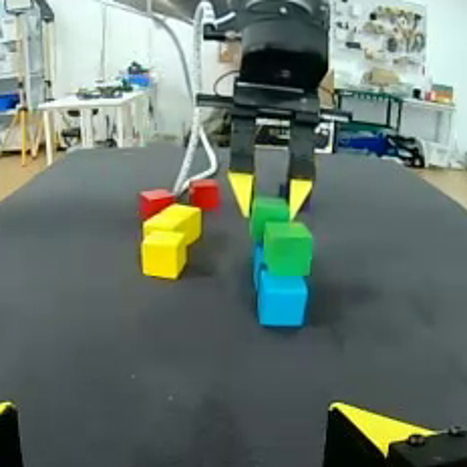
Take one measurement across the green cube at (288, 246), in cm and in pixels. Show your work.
Actual size ~ 3.7 cm
Edges: (288, 222), (288, 274)
Size in the image = 274 - 222 = 52 px
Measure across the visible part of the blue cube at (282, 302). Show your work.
Actual size ~ 3.5 cm
Edges: (282, 276), (282, 327)
Size in the image = 327 - 276 = 51 px
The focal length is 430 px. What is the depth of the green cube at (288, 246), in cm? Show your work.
Distance from the camera = focal length * actual size / size in the image = 430 * 3.7 / 52 = 30.6 cm
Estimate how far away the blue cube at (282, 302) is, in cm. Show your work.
Distance from the camera = focal length * actual size / size in the image = 430 * 3.5 / 51 = 29.5 cm
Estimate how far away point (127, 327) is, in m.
0.295
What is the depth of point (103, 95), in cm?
249.3
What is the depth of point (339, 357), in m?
0.261
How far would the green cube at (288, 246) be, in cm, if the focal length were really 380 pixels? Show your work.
Distance from the camera = focal length * actual size / size in the image = 380 * 3.7 / 52 = 27.0 cm
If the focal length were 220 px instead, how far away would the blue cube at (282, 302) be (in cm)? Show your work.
Distance from the camera = focal length * actual size / size in the image = 220 * 3.5 / 51 = 15.1 cm
